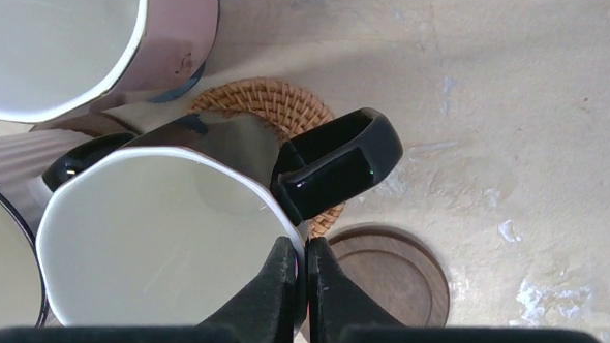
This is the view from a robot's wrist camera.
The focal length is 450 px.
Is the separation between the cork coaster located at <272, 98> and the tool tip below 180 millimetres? Yes.
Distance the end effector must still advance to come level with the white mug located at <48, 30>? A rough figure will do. It's 7 centimetres.
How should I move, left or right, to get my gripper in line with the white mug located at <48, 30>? Going by the photo, left.
